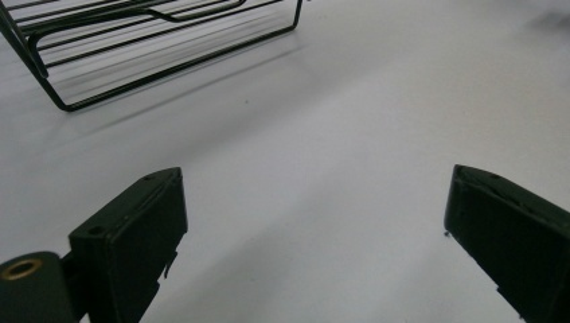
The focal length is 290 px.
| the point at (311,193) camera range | 6.6 inches |
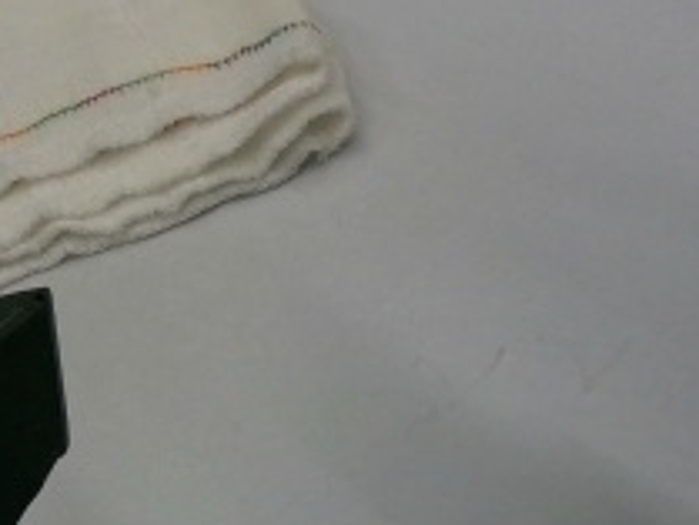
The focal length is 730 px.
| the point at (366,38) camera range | 9.1 inches |
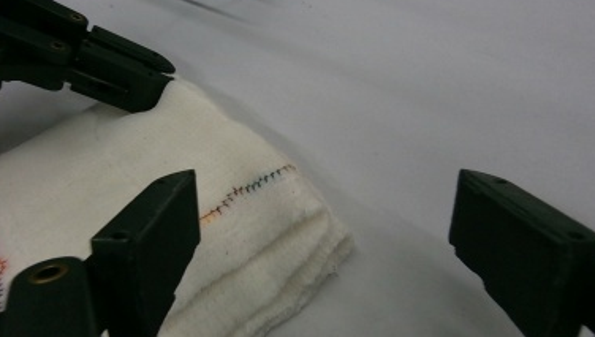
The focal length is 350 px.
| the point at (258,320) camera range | 4.3 inches |
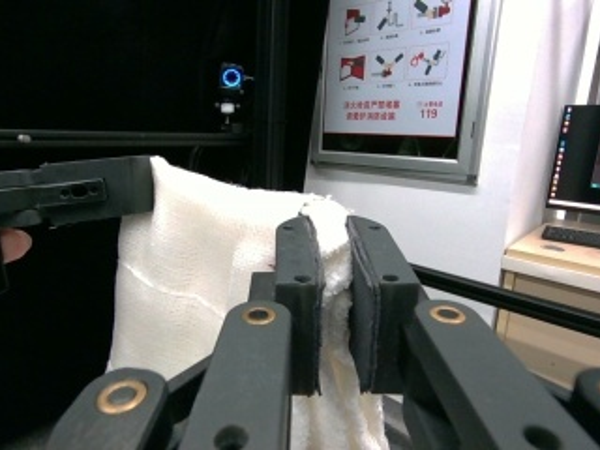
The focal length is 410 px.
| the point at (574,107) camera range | 54.8 inches |
